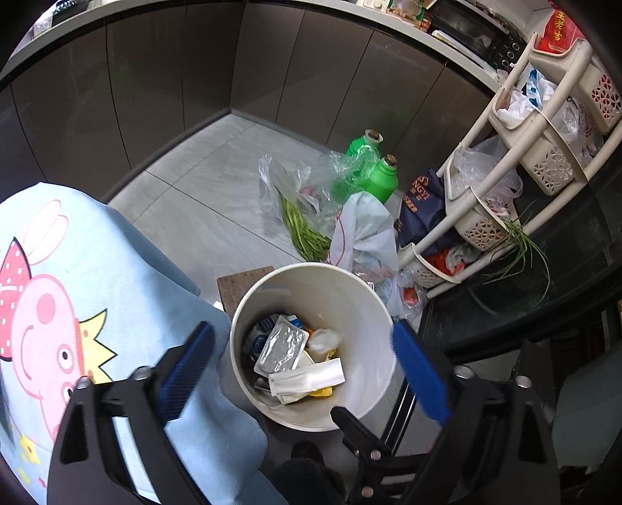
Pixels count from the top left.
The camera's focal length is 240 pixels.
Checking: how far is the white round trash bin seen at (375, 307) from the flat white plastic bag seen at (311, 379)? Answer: 15.4 cm
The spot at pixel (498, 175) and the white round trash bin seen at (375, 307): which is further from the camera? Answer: The spot at pixel (498, 175)
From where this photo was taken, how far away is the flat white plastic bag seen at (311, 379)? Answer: 34.1 cm
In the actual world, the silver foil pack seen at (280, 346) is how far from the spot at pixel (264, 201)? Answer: 59.8 cm
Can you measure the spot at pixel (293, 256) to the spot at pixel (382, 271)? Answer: 31.9 cm
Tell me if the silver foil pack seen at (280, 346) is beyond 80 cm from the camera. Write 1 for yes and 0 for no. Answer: 0
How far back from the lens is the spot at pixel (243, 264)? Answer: 78.6 cm
